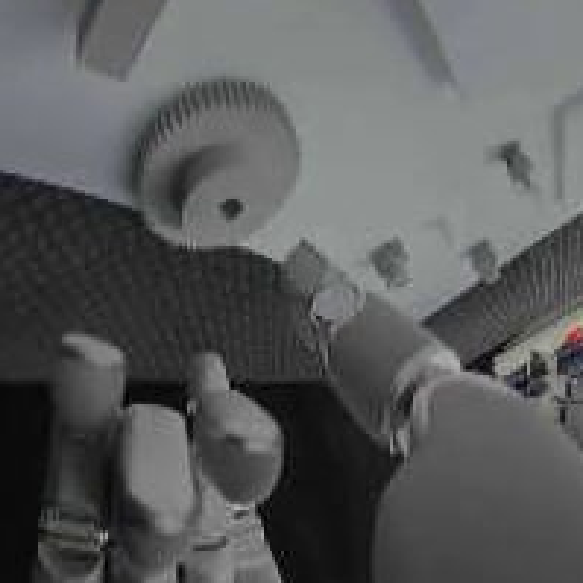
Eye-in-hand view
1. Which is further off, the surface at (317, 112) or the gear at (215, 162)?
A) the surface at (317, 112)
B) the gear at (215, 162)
A) the surface at (317, 112)
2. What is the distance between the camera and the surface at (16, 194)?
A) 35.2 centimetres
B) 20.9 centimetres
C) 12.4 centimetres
C) 12.4 centimetres
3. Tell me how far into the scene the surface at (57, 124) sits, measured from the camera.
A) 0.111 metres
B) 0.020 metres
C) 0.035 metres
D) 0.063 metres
A) 0.111 metres
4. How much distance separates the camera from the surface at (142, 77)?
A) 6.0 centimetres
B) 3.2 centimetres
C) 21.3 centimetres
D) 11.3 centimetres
D) 11.3 centimetres
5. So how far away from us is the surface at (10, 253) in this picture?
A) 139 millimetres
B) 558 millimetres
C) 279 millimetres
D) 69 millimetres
A) 139 millimetres
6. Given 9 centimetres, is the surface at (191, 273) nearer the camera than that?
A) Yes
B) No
B) No
